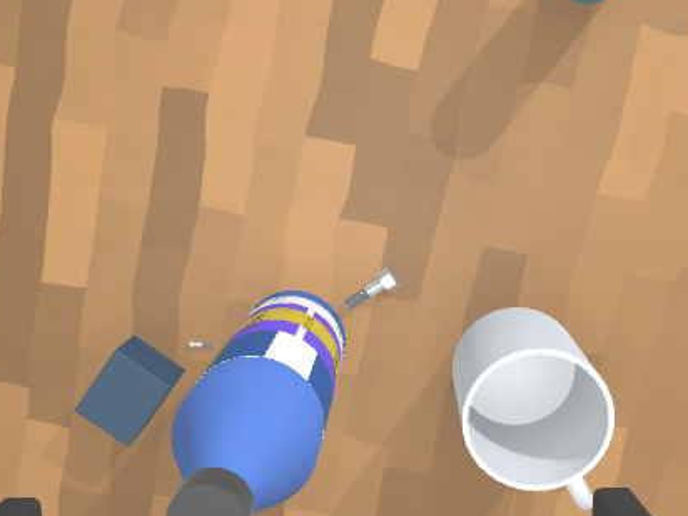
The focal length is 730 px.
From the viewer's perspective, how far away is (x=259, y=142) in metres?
0.453

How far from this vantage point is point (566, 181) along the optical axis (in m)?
0.442

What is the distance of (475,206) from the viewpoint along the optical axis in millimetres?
450

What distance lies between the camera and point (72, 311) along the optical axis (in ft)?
1.592

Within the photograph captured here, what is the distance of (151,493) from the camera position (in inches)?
19.96

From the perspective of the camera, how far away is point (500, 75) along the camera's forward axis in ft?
1.420

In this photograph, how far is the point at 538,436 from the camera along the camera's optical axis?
0.449 meters

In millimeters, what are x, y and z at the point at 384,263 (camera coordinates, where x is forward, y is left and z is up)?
(462, -26, -3)

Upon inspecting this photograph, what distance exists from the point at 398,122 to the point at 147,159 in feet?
0.519

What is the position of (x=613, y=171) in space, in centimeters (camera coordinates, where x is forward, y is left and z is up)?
(43.8, -16.6, 5.4)

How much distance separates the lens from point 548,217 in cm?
44.7
